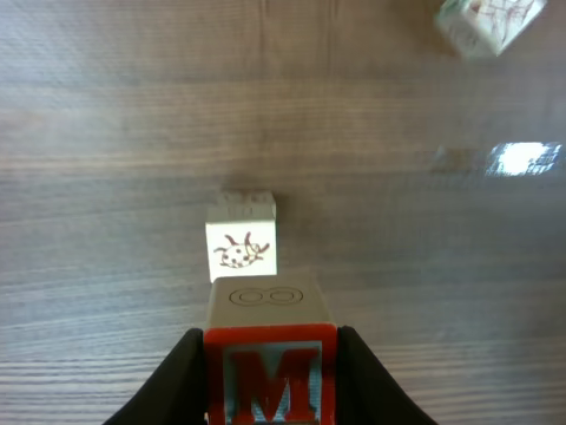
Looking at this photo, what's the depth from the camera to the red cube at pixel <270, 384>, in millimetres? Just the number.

83

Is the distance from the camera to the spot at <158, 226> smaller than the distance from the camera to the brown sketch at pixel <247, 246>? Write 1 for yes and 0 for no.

0

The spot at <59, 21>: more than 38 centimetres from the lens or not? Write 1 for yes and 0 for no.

0

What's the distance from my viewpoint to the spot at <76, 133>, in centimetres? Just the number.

20.4

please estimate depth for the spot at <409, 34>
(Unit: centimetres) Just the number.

20.8

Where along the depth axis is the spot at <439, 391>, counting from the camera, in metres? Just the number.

0.284

